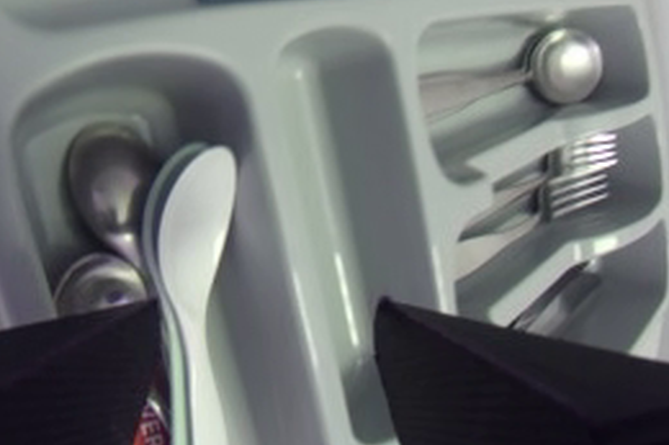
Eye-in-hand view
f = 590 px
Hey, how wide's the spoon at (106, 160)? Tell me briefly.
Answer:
About 0.8 inches across.
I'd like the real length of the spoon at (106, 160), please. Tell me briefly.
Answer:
Probably 1.2 inches.
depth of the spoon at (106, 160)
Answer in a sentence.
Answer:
I'd say 5.9 inches.
